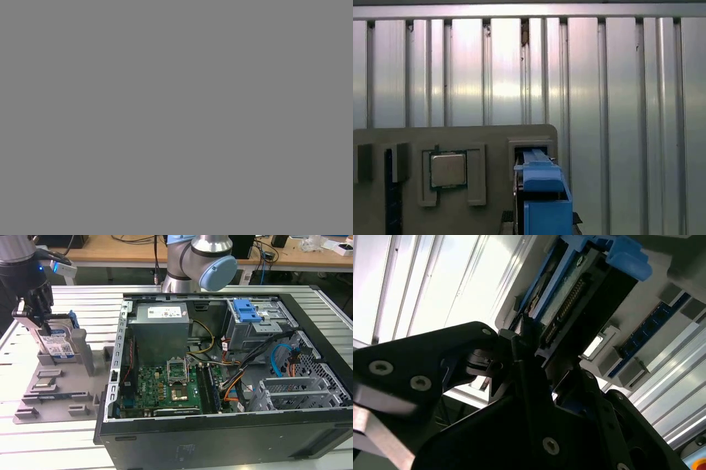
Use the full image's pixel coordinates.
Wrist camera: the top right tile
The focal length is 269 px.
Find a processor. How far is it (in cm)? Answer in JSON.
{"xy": [449, 169], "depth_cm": 25.6}
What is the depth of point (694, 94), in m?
0.28
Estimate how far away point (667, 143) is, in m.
0.28
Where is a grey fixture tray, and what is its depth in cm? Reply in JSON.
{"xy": [388, 140], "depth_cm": 26.4}
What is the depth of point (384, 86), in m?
0.28
